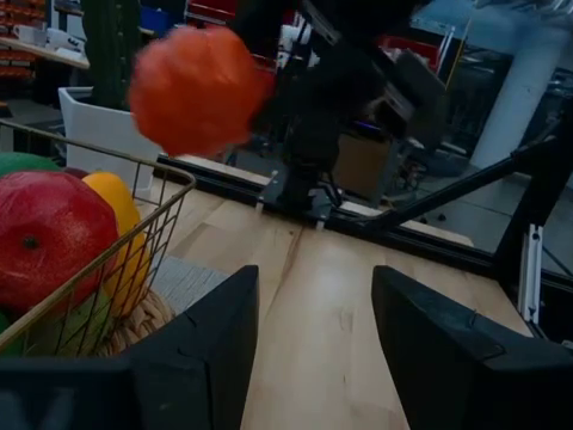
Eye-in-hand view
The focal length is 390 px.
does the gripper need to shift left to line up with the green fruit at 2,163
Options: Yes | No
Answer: Yes
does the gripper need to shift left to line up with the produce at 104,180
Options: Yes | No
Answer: Yes
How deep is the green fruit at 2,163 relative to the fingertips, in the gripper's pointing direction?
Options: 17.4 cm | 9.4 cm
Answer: 17.4 cm
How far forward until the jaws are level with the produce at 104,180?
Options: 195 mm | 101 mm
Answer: 195 mm
